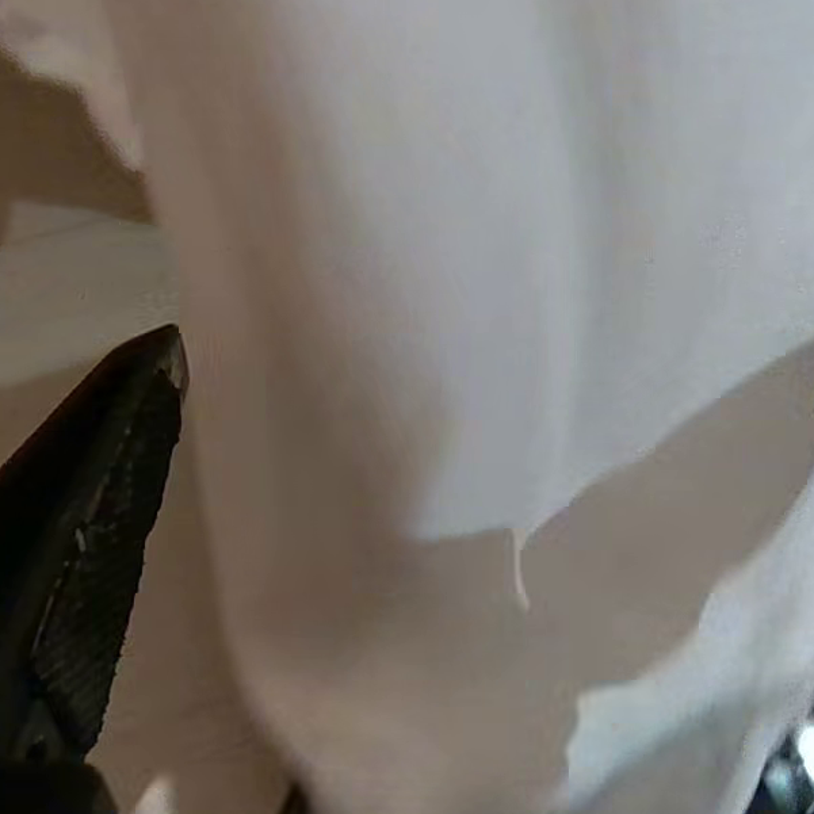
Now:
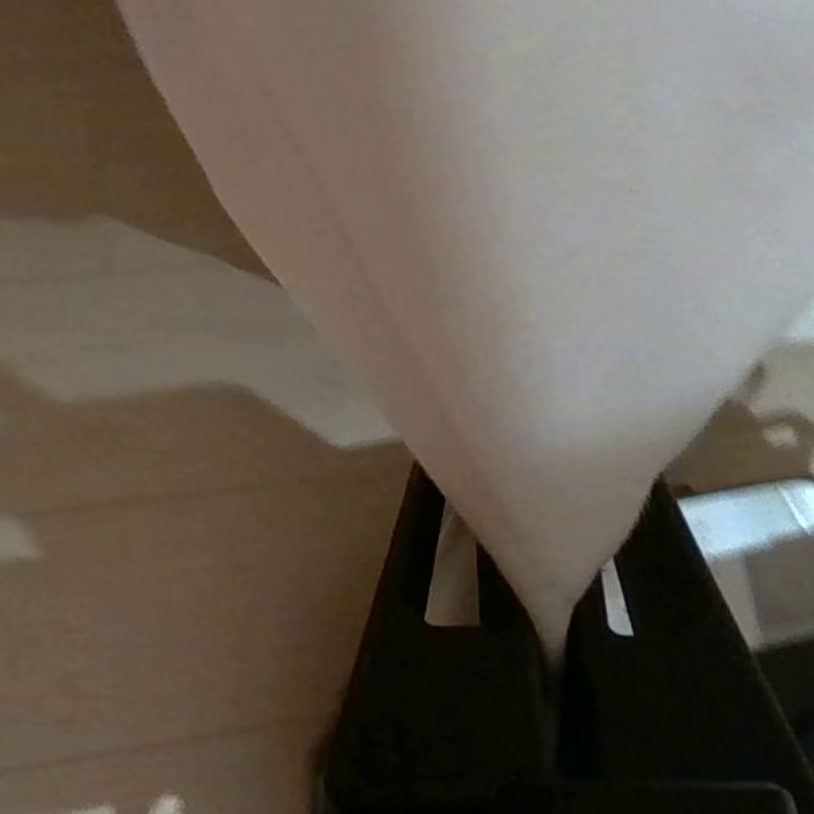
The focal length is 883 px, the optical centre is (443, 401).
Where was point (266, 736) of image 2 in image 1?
[245, 704]
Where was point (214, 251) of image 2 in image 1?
[97, 206]
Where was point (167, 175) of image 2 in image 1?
[28, 130]
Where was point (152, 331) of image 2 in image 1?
[44, 304]
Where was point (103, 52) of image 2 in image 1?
out of view
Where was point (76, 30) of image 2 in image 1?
out of view
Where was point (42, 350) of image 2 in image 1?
out of view
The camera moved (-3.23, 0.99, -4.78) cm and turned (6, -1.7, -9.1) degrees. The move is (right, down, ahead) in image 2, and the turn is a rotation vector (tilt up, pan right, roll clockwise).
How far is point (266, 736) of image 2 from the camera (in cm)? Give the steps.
Same point in image 1: (245, 704)
Lens distortion: small
Corrected for the turn = (245, 704) rotated by (-6, 1.7, 9.1) degrees = (210, 774)
Parallax in x = 210 − 266 = -56 px
Pixels from centre = 210 − 443 = -233 px
Depth = (focal length × move right − pixels from centre × move ahead) ÷ parallax = (883 × (-3.23) − (-233) × (-4.78)) ÷ (-56) = (-2852.09 − 1113.74) ÷ (-56) = -3965.83 ÷ (-56) = 70.8 cm
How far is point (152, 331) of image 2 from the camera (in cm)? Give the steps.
Same point in image 1: (44, 304)
Lens distortion: small
Corrected for the turn = (44, 304) rotated by (-6, 1.7, 9.1) degrees = (91, 339)
Parallax in x = 91 − 152 = -61 px
Pixels from centre = 91 − 443 = -352 px
Depth = (focal length × move right − pixels from centre × move ahead) ÷ parallax = (883 × (-3.23) − (-352) × (-4.78)) ÷ (-61) = (-2852.09 − 1682.56) ÷ (-61) = -4534.65 ÷ (-61) = 74.3 cm
